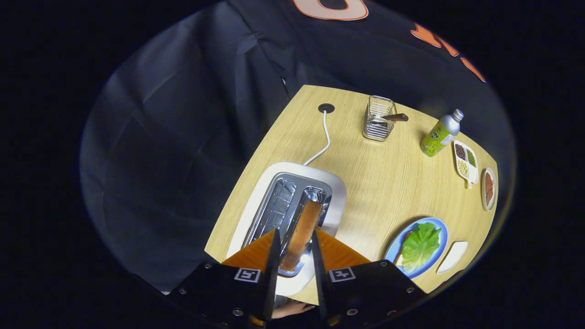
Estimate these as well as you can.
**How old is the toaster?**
The photo can't show how old the toaster is.

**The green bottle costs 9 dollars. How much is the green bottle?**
The green bottle costs 9 dollars.

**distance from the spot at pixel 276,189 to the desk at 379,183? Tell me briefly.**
Estimated: 10.1 inches.

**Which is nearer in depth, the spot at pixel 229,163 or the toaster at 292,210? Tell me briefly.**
Going with the toaster at 292,210.

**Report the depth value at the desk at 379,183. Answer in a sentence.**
The desk at 379,183 sits about 12.9 inches away.

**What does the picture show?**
A gripper reaches over a white toaster on a light wooden table, with a wire basket, a green bottle and a blue-rimmed plate of leafy greens nearby.

